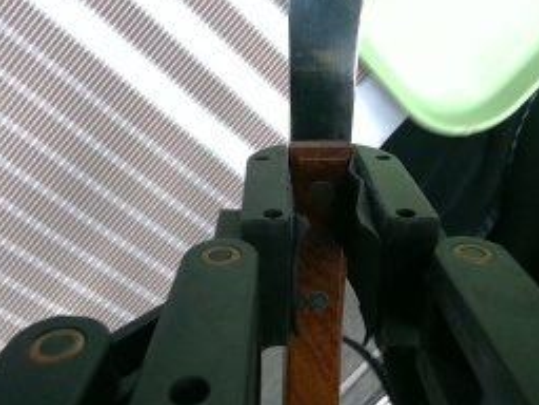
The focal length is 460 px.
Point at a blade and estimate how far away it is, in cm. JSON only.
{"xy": [321, 64], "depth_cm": 9.4}
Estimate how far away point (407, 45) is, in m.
0.174
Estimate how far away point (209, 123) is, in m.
0.174
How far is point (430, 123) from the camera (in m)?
0.181
